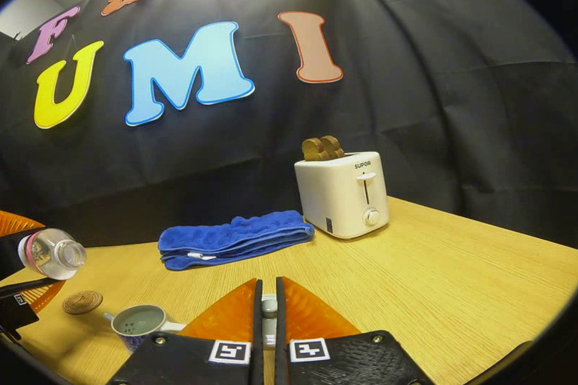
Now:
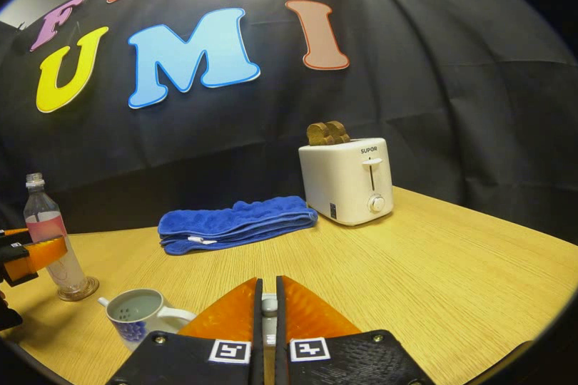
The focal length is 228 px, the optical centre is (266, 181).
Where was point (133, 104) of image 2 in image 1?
[130, 121]
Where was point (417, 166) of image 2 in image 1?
[412, 176]
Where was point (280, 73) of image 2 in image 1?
[274, 88]
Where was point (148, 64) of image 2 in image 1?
[144, 81]
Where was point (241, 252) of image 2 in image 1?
[240, 267]
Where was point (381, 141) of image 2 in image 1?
[375, 155]
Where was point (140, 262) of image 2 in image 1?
[142, 278]
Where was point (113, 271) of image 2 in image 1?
[116, 287]
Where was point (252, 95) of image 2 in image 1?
[248, 111]
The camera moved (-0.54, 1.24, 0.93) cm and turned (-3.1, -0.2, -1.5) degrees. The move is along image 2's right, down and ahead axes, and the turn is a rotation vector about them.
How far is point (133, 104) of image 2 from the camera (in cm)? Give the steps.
Match in image 1: (130, 121)
Lens distortion: too large to triangulate
Depth ≈ 53.5 cm
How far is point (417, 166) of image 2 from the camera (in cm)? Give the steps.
Match in image 1: (412, 176)
Lens distortion: too large to triangulate
Depth ≈ 59.9 cm
